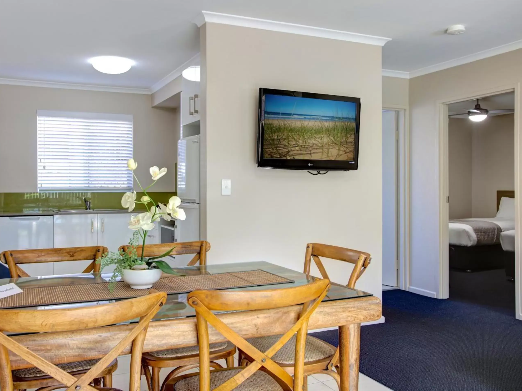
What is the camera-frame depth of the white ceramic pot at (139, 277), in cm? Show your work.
Edge pixels: (121, 277), (160, 277)
True size across the line of sight ≈ 16.1 cm
Size in the image = 160 - 121 = 39 px
Focal length ≈ 460 px
Distance = focal length * true size / size in the image = 460 * 16.1 / 39 = 189.9 cm
